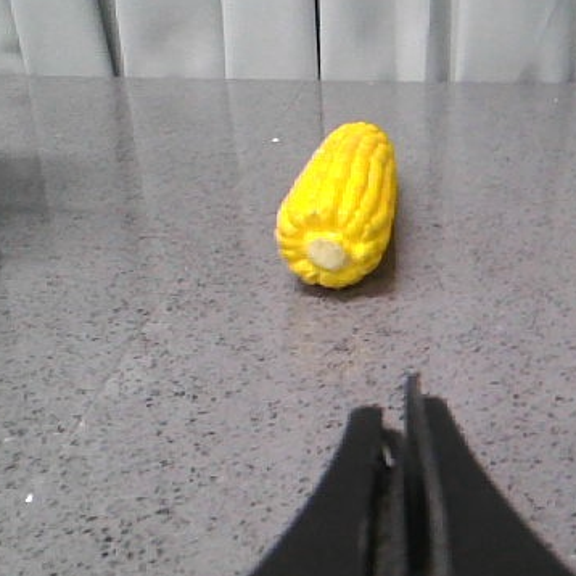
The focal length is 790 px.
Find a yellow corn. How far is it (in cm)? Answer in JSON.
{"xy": [335, 218], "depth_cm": 33.9}
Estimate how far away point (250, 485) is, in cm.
24.3
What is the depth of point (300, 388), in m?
0.29
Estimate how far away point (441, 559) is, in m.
0.07
